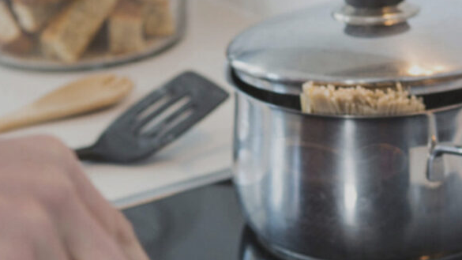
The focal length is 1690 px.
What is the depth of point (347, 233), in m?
1.070
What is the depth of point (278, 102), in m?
1.065
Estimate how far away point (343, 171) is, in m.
1.044
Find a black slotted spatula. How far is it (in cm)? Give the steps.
Position in the image: (155, 120)
Edge pixels: (80, 158), (215, 85)
Size in the image = √((215 − 80)² + (158 − 85)²) = 153 px
True size ≈ 11.8 cm
Depth = focal length × true size / size in the image = 1690 × 11.8 / 153 = 130.3 cm
